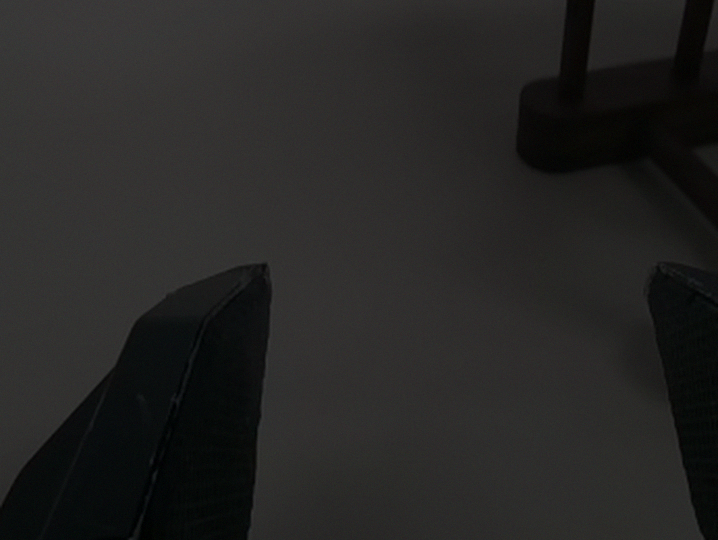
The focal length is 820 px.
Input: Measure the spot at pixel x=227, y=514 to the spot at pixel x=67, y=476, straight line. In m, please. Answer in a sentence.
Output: The vector from the spot at pixel x=227, y=514 to the spot at pixel x=67, y=476 has a length of 0.018 meters.
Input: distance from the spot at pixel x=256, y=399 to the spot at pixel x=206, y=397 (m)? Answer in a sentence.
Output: The distance separating the spot at pixel x=256, y=399 and the spot at pixel x=206, y=397 is roughly 0.020 meters.
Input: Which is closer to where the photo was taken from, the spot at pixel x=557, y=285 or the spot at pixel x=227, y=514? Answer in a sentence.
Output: Of the spot at pixel x=557, y=285 and the spot at pixel x=227, y=514, the shallower in depth is the spot at pixel x=227, y=514.
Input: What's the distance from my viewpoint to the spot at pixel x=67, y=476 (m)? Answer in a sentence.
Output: Seen from the camera, the spot at pixel x=67, y=476 lies at a depth of 0.066 meters.
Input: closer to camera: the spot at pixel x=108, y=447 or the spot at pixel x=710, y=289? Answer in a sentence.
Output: The spot at pixel x=108, y=447 and the spot at pixel x=710, y=289 differ in depth, and the closer of them is the spot at pixel x=108, y=447.
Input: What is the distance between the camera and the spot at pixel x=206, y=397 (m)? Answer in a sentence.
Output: The depth of the spot at pixel x=206, y=397 is 0.075 meters.
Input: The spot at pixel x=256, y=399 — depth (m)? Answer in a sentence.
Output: The distance between the camera and the spot at pixel x=256, y=399 comes out to 0.095 meters.
